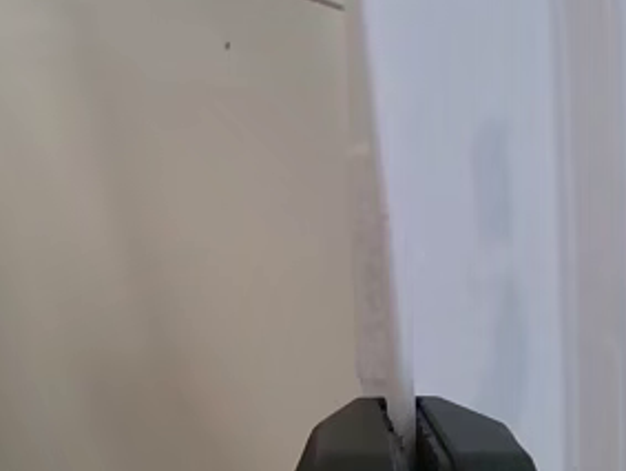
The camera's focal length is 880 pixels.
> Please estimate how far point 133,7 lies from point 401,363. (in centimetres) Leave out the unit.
15.2
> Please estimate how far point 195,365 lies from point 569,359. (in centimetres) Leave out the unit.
7.4
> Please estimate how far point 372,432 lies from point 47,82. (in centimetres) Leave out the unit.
13.2
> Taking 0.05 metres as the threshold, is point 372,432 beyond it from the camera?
yes
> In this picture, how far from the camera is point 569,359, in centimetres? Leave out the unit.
15.8
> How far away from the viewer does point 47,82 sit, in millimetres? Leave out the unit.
188
